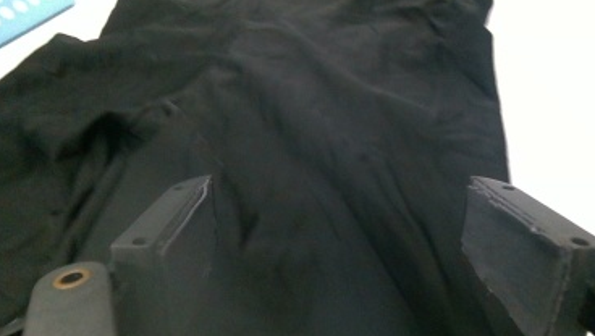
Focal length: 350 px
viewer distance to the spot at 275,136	8.2 in
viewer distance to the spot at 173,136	8.2 in
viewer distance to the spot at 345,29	10.2 in
